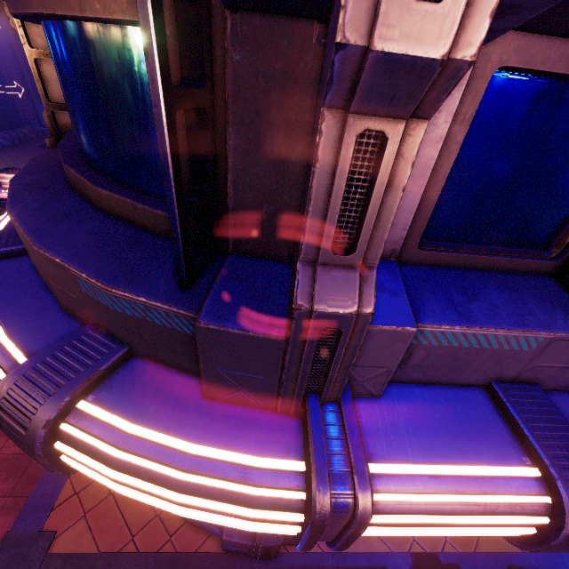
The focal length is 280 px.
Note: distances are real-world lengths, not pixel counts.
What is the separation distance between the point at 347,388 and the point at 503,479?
1.11 m

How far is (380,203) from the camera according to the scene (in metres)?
1.22

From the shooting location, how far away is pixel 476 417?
7.01 ft

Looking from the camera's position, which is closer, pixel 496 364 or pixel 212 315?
pixel 212 315

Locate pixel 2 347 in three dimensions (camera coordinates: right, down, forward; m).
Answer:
(-2.19, 0.49, 2.20)

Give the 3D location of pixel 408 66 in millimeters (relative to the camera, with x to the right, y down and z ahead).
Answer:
(364, -640, 834)

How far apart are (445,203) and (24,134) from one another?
31411 millimetres

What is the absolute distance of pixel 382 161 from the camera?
112 centimetres

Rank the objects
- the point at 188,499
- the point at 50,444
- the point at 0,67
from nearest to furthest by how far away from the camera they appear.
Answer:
1. the point at 188,499
2. the point at 50,444
3. the point at 0,67

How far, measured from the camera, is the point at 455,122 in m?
1.65

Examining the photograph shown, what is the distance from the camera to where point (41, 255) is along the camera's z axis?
217 cm

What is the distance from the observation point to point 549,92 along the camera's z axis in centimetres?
172

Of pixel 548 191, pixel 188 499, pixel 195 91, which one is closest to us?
pixel 195 91

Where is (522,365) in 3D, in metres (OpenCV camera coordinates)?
(1.83, 0.63, 2.19)

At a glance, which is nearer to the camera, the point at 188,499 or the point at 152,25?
the point at 152,25

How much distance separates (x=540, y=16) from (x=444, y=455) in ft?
7.95

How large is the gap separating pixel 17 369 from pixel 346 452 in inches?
89.2

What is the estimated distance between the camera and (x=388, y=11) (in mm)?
746

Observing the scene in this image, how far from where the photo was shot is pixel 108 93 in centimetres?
200

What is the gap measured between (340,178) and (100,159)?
2.37 metres

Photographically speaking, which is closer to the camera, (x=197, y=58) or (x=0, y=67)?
(x=197, y=58)

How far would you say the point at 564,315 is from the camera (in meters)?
2.09

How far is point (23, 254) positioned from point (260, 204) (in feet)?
10.2
